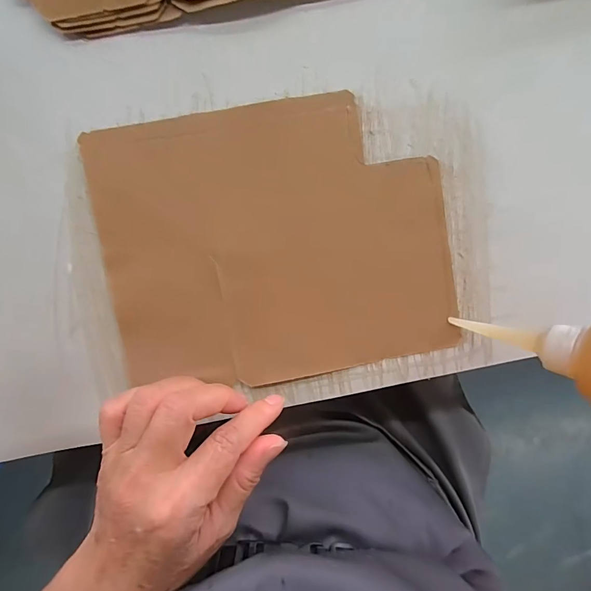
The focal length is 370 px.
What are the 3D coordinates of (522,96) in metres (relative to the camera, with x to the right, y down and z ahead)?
(0.164, -0.143, 0.268)

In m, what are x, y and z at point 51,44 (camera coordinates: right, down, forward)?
(-0.156, -0.160, 0.238)

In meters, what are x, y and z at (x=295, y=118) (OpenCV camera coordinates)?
(0.000, -0.123, 0.258)

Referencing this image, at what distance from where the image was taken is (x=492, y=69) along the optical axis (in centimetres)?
26.3

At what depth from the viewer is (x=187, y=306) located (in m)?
0.259

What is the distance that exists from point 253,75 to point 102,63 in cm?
9.8

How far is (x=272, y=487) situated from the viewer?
268mm

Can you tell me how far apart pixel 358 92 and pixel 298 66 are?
0.045 m

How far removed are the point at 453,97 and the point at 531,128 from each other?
0.205ft

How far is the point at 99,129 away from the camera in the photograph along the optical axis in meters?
0.247

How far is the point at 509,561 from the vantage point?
3.595 feet

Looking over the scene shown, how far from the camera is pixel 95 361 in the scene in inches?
10.18

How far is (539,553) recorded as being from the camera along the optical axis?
103.0 cm

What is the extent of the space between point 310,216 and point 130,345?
0.154 meters

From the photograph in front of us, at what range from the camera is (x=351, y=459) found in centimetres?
30.3

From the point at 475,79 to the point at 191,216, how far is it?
0.222m

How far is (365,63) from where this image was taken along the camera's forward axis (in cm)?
25.7

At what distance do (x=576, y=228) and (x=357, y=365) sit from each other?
18.4 centimetres
